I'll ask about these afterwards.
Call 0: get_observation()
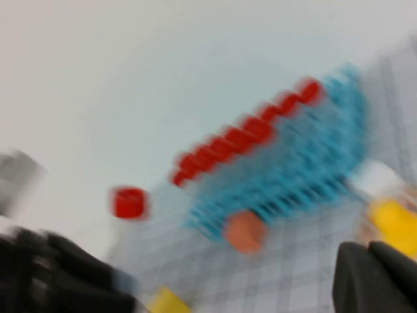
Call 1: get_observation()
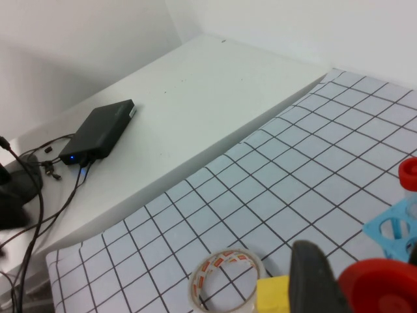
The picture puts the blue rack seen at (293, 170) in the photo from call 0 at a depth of 44.7 cm.
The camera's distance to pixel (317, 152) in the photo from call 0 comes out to 43.4 cm.
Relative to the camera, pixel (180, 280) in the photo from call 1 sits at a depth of 48.9 cm.
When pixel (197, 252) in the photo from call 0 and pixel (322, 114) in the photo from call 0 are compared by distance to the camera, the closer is pixel (322, 114) in the photo from call 0.
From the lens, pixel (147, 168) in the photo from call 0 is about 84.7 cm away.
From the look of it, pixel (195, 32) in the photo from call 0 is 60.9 cm from the camera.
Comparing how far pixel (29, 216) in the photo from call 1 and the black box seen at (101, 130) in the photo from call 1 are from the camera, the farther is the black box seen at (101, 130) in the photo from call 1.
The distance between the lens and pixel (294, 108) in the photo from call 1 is 69.1 cm.
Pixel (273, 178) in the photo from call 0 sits 46.4 cm from the camera.
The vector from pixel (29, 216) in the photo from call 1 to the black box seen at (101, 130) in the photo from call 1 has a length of 24.2 cm.
